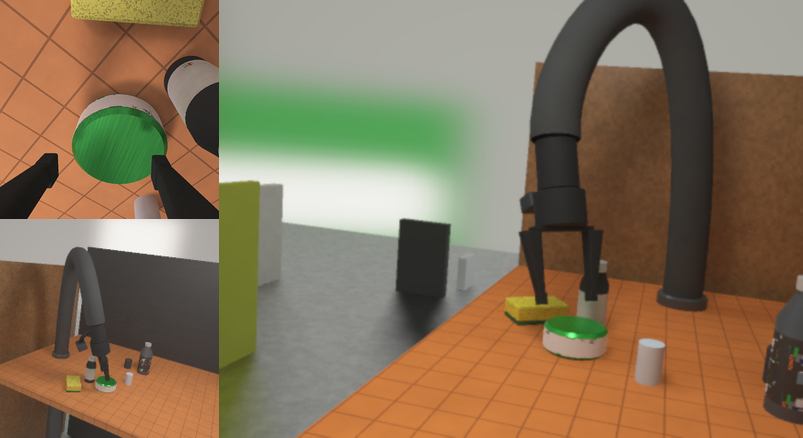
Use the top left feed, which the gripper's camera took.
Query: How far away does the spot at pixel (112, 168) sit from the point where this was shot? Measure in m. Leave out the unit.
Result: 0.180
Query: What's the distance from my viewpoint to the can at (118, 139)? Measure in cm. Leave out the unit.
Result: 16.4
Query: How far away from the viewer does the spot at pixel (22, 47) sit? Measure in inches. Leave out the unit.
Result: 6.6
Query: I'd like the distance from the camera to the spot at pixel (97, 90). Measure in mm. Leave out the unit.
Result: 182
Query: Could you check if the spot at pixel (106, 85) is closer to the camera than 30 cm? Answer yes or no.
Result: yes
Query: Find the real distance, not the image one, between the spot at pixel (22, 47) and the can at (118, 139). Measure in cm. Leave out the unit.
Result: 11.1
